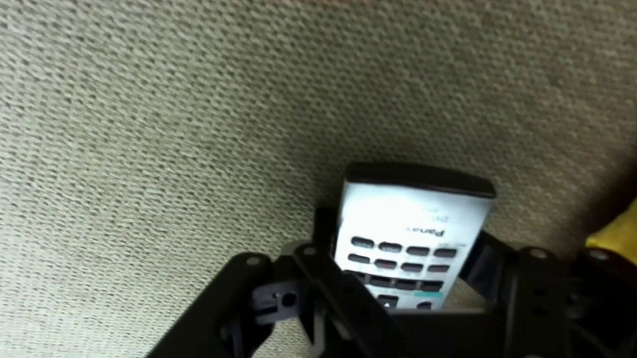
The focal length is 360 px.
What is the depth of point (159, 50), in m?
0.12
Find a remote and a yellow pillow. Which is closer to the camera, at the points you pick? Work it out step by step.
Remote: at (415, 211), depth ~ 13.3 cm
Yellow pillow: at (617, 234), depth ~ 15.6 cm
Compare the depths: 13.3 < 15.6
Closer: remote
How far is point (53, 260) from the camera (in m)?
0.17
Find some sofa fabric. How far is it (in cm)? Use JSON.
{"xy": [174, 124], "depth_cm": 13.7}
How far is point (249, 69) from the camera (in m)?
0.13
